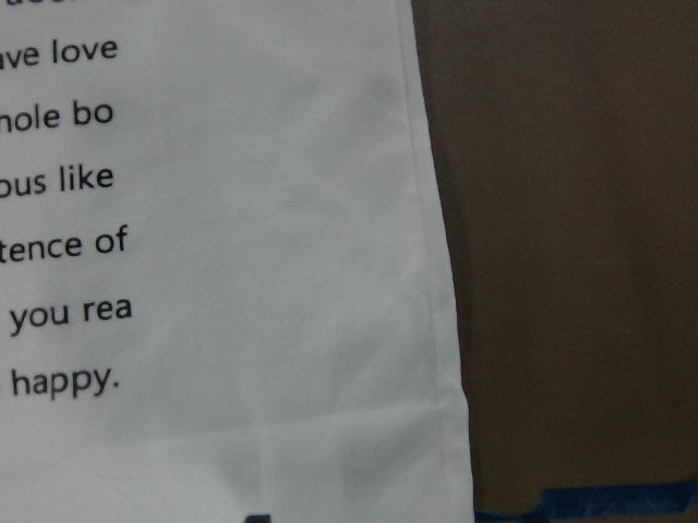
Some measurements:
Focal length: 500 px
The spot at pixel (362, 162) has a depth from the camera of 169 mm.
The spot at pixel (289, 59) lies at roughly 172 mm from the camera.
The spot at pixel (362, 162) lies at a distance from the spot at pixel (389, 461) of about 99 mm.
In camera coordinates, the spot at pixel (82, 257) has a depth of 168 mm.
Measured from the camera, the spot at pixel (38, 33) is 172 mm away.
